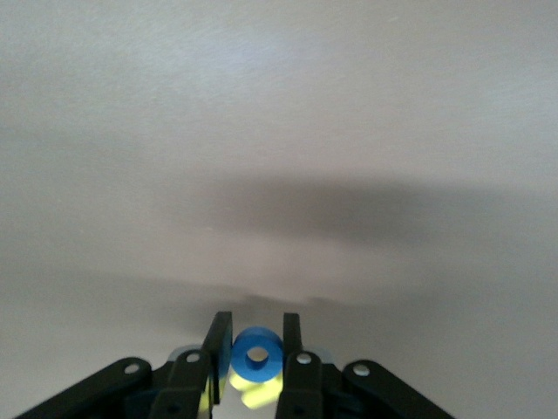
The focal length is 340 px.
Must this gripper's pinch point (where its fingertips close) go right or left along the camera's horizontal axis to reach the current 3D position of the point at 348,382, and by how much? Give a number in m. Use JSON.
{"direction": "right", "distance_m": 0.032}

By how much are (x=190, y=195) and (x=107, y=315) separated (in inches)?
3.49

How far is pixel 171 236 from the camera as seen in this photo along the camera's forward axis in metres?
0.184

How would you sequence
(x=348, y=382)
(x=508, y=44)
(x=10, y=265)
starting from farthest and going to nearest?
(x=10, y=265), (x=508, y=44), (x=348, y=382)

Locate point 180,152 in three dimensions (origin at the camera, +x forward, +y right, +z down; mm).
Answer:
(174, -52, -30)

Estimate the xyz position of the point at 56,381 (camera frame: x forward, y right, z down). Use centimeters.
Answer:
(20.6, -13.9, 10.5)

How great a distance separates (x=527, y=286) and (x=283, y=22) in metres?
0.191

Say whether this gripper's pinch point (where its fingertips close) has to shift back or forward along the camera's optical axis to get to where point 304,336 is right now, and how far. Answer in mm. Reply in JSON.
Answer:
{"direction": "forward", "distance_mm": 32}

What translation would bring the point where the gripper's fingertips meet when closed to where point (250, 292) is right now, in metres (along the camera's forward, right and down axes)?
(0.027, -0.006, -0.014)

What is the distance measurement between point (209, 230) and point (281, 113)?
0.072 m

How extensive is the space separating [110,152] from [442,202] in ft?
0.576

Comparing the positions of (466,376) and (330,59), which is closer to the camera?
(330,59)

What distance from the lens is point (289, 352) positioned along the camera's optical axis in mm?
124

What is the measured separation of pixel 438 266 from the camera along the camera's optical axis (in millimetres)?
185

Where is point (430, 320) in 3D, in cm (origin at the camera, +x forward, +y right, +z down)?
(19.2, 8.5, 6.3)

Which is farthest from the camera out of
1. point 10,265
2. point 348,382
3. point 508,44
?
point 10,265

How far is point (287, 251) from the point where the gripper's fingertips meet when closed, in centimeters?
4.5

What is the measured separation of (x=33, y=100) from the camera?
16.9 cm

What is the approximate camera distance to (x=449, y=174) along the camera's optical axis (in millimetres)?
173

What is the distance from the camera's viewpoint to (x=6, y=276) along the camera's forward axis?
191 millimetres

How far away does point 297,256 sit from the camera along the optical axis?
0.607 feet

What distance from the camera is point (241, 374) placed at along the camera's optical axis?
0.151 m

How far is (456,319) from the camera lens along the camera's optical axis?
0.192 meters

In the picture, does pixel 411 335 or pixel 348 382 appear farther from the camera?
pixel 411 335

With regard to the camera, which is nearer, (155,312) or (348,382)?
(348,382)

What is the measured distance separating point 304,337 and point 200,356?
9.1 cm

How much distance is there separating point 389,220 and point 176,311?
0.130 m
